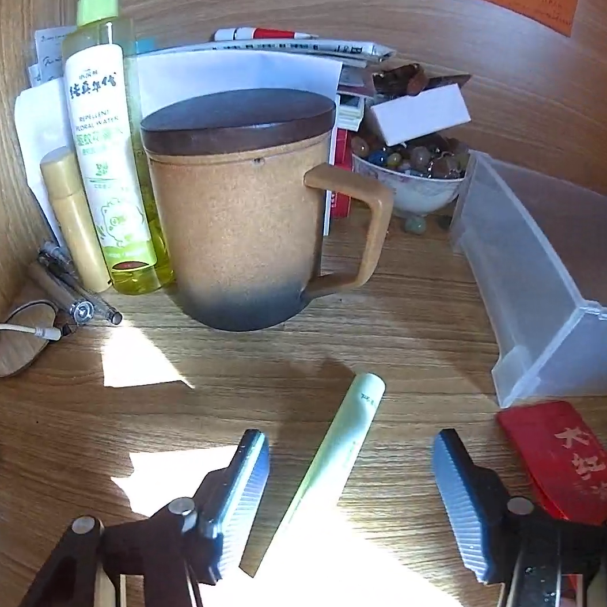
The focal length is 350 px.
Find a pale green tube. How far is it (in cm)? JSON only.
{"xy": [324, 480], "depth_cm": 13.2}
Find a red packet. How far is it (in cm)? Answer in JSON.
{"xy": [577, 480], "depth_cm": 13.5}
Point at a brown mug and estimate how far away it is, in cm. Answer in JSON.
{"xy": [241, 174], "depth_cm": 11.8}
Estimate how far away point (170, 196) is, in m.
0.125
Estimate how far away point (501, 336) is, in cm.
18.3
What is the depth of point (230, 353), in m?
0.183
